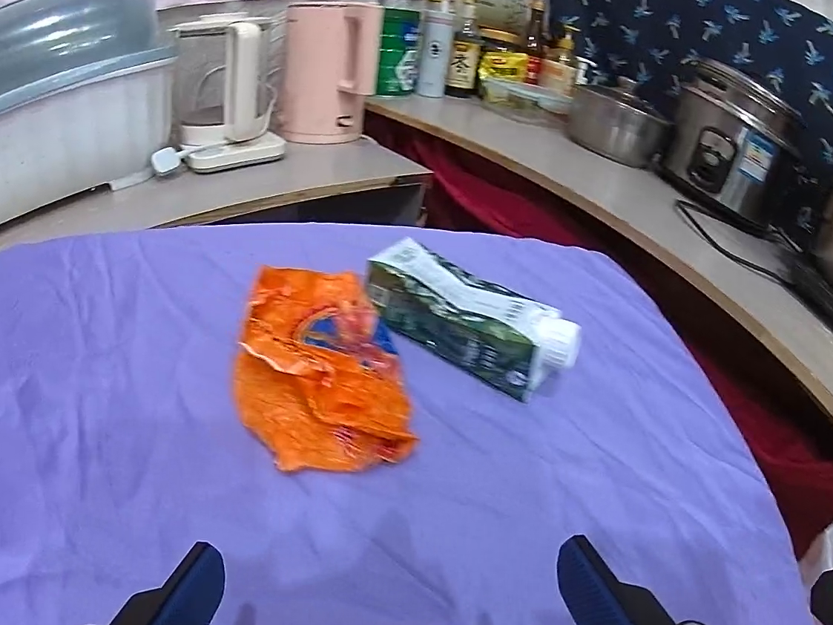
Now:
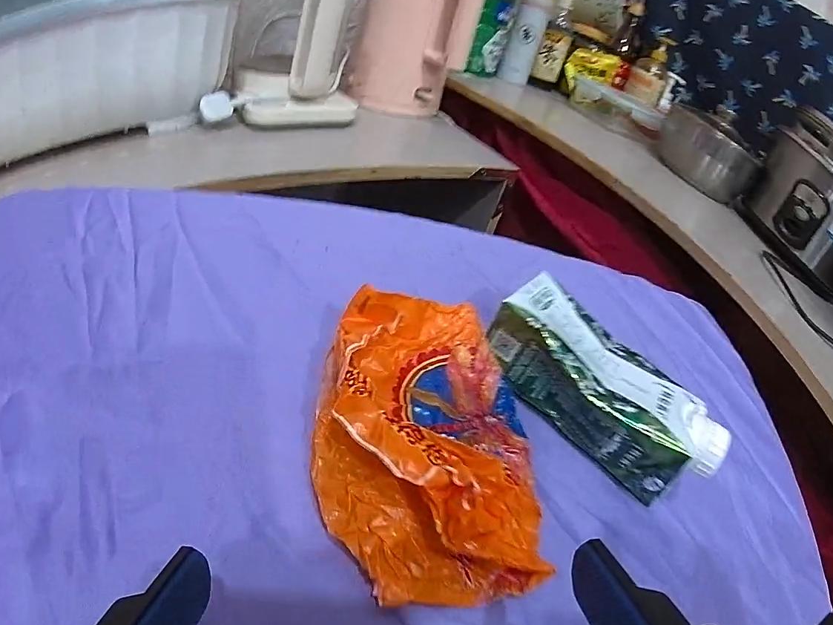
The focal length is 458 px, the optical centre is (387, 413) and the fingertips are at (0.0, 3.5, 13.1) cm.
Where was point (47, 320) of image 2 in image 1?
[49, 327]
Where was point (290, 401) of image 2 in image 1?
[224, 354]
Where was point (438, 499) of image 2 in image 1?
[309, 385]
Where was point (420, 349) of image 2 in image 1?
[312, 305]
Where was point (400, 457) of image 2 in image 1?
[279, 358]
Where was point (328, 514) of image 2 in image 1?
[242, 414]
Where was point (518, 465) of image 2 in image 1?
[387, 370]
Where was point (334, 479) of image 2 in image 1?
[247, 391]
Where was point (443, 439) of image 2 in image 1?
[315, 349]
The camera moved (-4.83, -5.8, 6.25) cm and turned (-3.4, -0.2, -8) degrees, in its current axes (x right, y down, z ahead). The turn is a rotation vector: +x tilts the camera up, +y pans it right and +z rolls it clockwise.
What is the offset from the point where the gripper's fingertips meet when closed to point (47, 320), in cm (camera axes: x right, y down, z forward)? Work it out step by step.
In image 1: (49, 327)
Lens distortion: too large to triangulate
Estimated depth: about 18.2 cm
Right of the camera: about -17.3 cm
Down from the camera: about -4.8 cm
From the fingertips = (right, down, depth) - fingertips = (-17.3, -4.8, 18.2) - (0.0, 3.5, 13.1) = (-17.3, -8.3, 5.1) cm
Between the fingers? no
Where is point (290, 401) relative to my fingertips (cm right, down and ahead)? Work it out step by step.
In image 1: (224, 354)
Lens distortion: too large to triangulate
Estimated depth: about 18.9 cm
Right of the camera = (x - centre x) * depth / focal length = (290 - 387) * 18.9 / 458 = -4.0 cm
Down from the camera = (y - centre y) * depth / focal length = (401 - 413) * 18.9 / 458 = -0.5 cm
From the fingertips = (right, down, depth) - fingertips = (-4.0, -0.5, 18.9) - (0.0, 3.5, 13.1) = (-4.0, -4.0, 5.8) cm
Between the fingers? no
